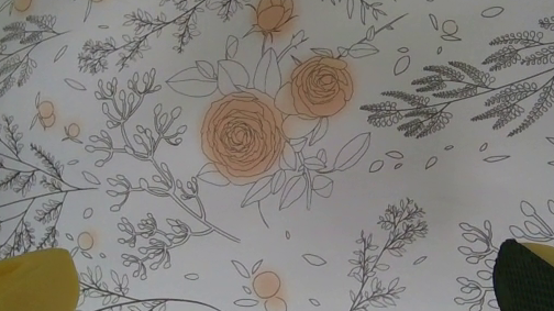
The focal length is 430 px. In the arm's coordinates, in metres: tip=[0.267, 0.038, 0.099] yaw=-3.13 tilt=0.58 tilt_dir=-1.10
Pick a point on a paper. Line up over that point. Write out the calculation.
Paper: pixel (276, 77)
Going straight down, the gripper lands at: (346, 203)
Offset right in the picture ≈ -0.028 m
Offset up in the picture ≈ 0.053 m
Picture right, in the arm's axes = (cos(yaw), sin(yaw)) = (cos(-3.13), sin(-3.13)) = (-1.000, -0.012)
Picture up, in the arm's axes = (-sin(yaw), cos(yaw)) = (0.012, -1.000)
Move = offset right × picture right + offset up × picture up = -0.028 × (-1.000, -0.012) + 0.053 × (0.012, -1.000) = (0.029, -0.053) m
Goal = tip + move = (0.267, 0.038) + (0.029, -0.053) = (0.296, -0.015) m
Distance to move = √(0.029² + (-0.053)²) = 0.060 m
Already lined up (within 0.02 m)? 0.060 ≥ 0.02, so no
